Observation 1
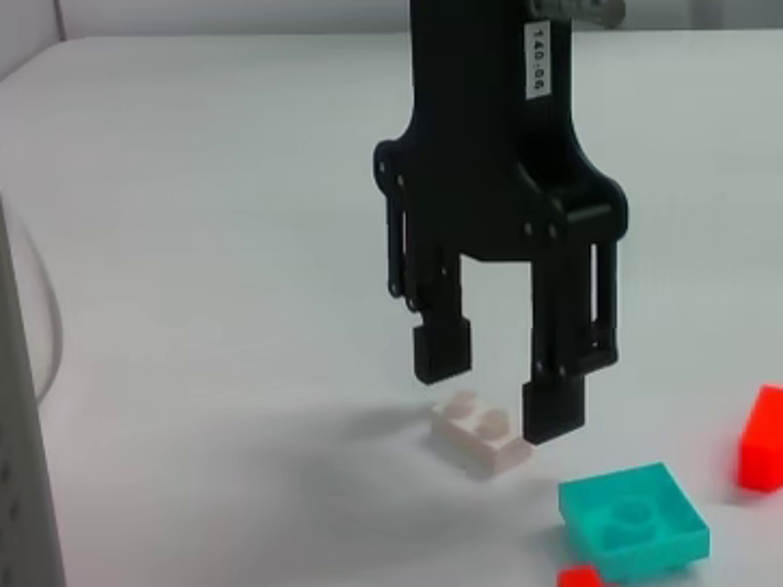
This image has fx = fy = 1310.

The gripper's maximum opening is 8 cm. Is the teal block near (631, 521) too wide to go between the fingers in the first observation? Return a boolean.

false

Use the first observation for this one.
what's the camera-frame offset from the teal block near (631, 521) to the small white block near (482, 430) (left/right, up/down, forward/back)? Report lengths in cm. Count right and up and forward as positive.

(-3.9, 1.5, 4.5)

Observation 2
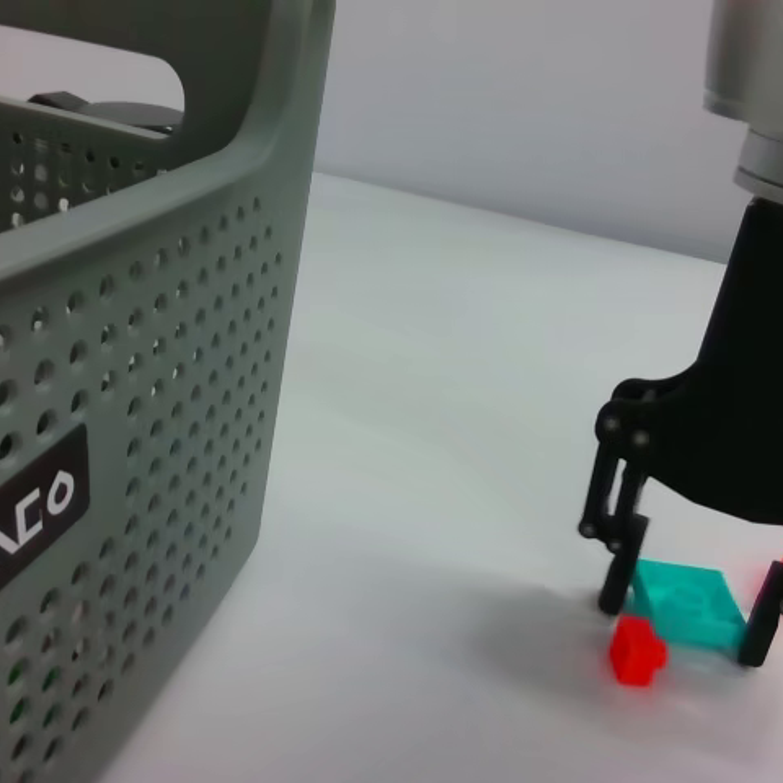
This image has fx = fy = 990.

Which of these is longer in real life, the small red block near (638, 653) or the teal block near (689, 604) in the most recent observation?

teal block

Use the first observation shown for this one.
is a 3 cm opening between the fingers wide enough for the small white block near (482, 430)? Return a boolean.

true

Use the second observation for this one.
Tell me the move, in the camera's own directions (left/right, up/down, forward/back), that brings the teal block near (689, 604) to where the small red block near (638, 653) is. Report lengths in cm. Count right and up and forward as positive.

(-2.6, -1.0, -2.8)

